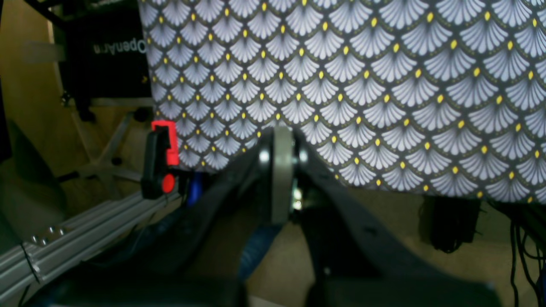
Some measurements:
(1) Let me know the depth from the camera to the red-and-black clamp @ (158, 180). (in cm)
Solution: Approximately 26.6cm.
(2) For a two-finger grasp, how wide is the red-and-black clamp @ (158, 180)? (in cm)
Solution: 3.9cm or so.
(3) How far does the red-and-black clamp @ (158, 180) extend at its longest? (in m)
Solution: That's around 0.092m.
